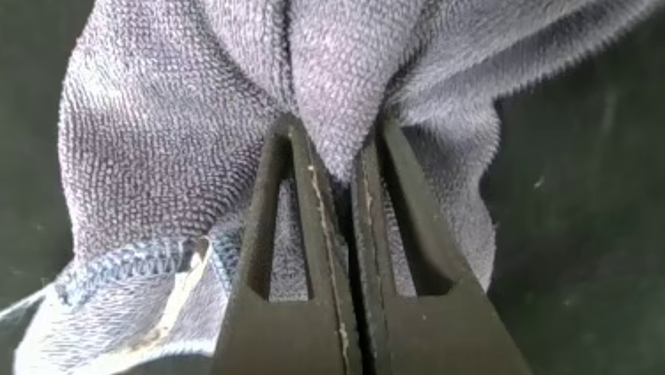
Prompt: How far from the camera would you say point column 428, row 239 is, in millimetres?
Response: 96 millimetres

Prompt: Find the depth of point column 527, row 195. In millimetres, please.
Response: 150 millimetres

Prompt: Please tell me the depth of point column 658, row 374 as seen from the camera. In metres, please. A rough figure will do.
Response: 0.18 metres

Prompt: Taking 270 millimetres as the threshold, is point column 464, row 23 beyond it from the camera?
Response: No

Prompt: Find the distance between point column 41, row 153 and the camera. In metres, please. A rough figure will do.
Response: 0.14 metres

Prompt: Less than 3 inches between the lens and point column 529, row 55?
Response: No

